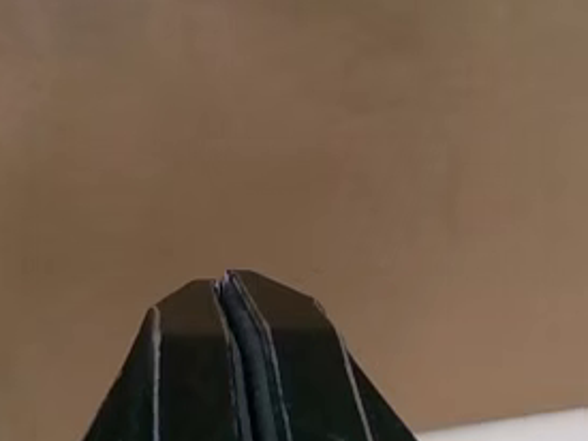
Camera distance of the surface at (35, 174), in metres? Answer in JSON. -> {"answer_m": 0.120}
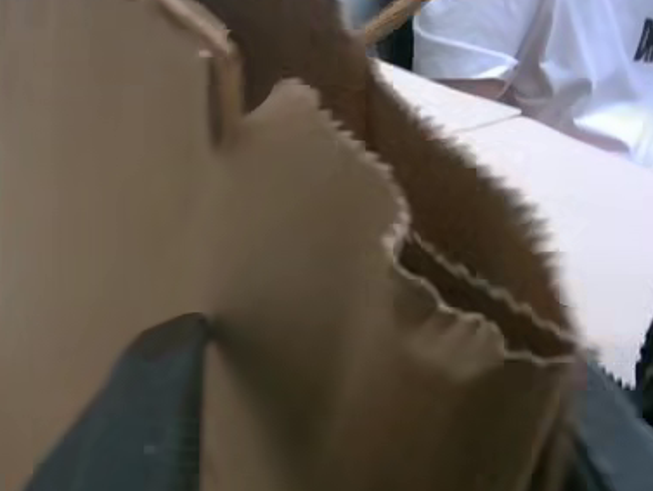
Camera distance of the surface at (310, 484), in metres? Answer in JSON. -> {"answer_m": 0.078}
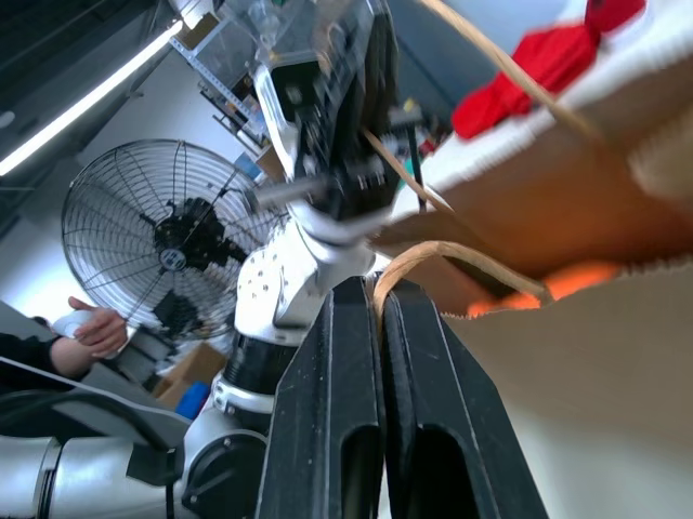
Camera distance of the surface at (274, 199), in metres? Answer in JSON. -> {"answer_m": 0.185}
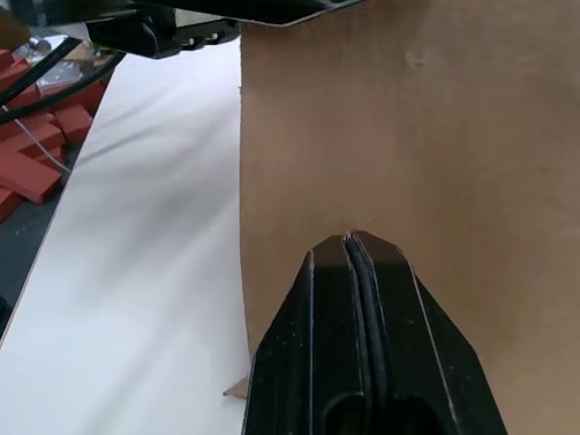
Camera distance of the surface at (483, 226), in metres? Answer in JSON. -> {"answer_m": 0.093}
